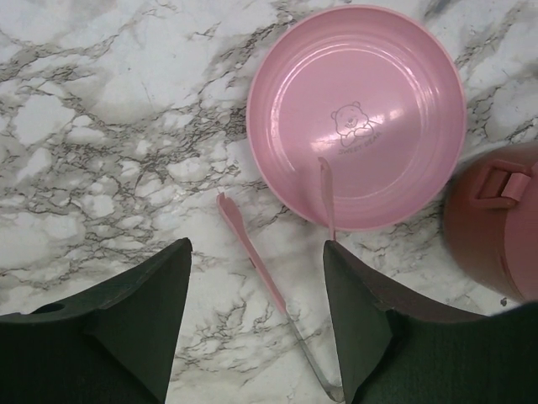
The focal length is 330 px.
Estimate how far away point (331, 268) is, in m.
0.131
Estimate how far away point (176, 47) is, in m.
0.309
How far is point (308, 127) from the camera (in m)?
0.315
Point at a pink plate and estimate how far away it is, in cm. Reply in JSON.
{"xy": [356, 88], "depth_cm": 31.4}
